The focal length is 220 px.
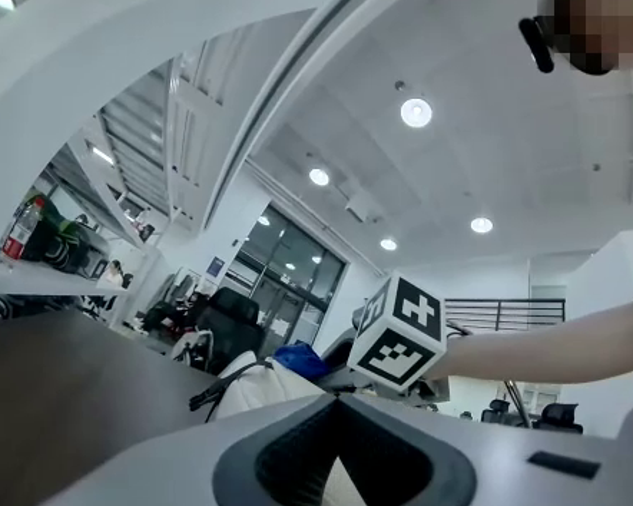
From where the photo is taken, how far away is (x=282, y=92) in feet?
5.51

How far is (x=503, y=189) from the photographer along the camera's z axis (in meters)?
3.92

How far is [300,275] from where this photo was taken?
664.4cm

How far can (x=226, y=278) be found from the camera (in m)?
5.47

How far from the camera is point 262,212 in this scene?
615.4cm

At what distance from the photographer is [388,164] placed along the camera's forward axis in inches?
201.65

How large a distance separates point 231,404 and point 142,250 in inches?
80.23

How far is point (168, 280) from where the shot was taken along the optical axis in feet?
14.71

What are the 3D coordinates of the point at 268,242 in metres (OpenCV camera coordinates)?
(-1.403, -0.310, 6.307)

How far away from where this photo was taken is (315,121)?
16.664 ft

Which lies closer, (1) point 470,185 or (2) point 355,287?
(1) point 470,185

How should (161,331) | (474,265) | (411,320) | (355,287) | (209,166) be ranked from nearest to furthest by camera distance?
(411,320), (209,166), (161,331), (474,265), (355,287)

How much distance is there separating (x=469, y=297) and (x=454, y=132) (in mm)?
3934

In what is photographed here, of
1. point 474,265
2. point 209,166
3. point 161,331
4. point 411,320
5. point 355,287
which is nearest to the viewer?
point 411,320

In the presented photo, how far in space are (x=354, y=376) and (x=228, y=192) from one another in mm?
6203

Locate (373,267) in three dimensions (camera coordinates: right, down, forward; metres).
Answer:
(2.030, 0.486, 7.541)

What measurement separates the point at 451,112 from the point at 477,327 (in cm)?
469.0

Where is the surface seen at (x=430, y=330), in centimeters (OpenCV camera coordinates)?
(9.6, 6.3, 15.8)

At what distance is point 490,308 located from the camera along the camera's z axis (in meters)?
4.02

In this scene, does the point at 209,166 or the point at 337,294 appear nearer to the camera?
the point at 209,166

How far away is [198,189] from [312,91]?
342.1cm

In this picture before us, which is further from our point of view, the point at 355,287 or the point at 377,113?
the point at 355,287

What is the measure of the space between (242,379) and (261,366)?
32 mm
